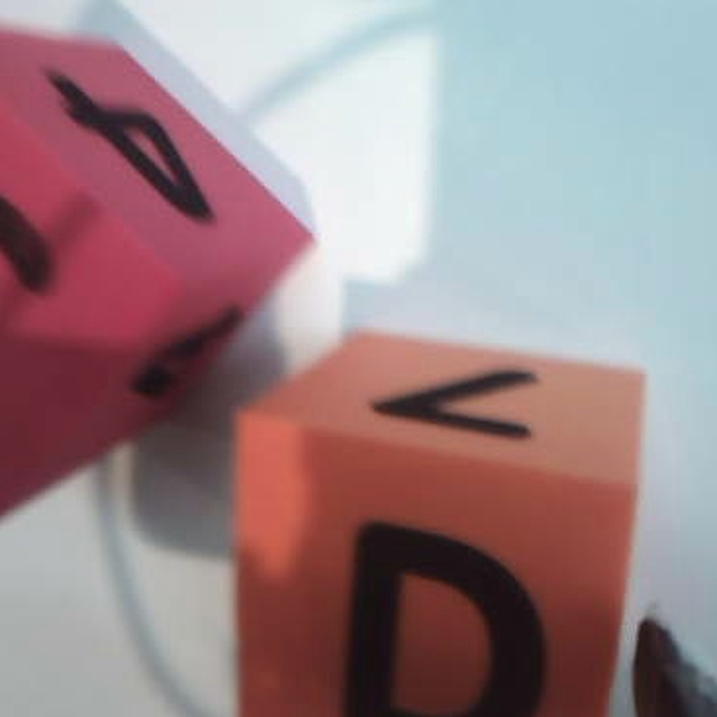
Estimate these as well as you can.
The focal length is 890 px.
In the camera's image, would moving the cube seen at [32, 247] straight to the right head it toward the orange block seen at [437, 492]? Yes.
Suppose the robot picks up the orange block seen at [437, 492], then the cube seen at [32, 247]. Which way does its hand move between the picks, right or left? Left.
